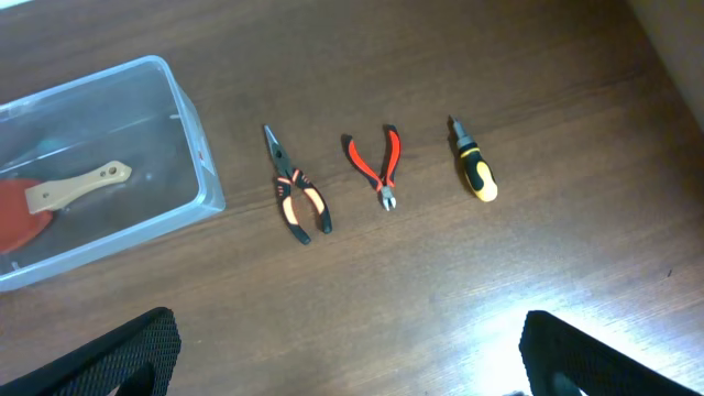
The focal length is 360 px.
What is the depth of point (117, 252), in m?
0.456
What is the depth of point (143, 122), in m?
0.493
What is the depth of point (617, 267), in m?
0.445
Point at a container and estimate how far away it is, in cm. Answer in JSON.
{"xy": [118, 116], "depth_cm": 47.7}
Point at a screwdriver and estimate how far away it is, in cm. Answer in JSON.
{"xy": [477, 171], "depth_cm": 44.6}
